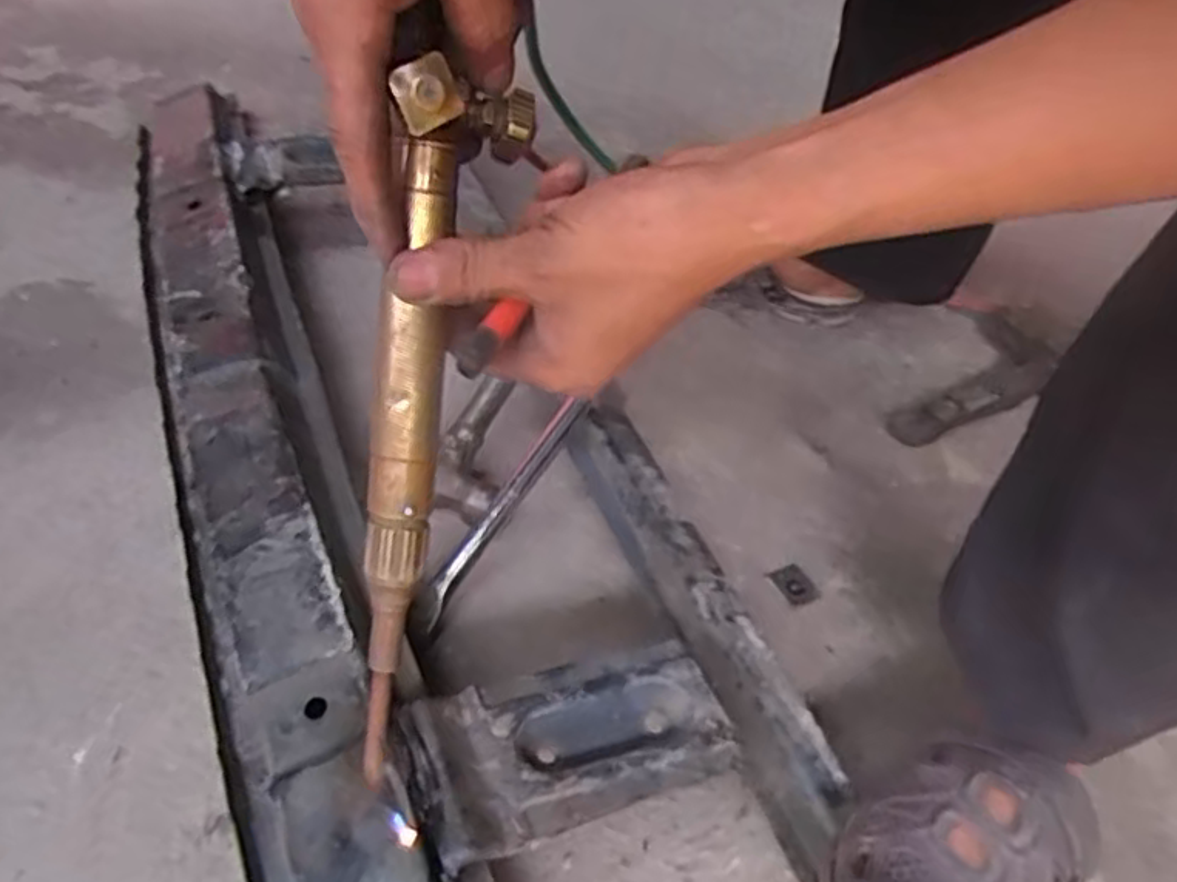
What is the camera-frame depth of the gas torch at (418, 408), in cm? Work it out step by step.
Opposite edges: (418, 55), (376, 789)
Actual size across the view ≈ 29.2 cm
Apparent size = √((418 - 376)² + (789 - 55)²) = 735 px
Focal length ≈ 920 px
Distance = focal length · actual size / apparent size = 920 · 29.2 / 735 = 36.5 cm
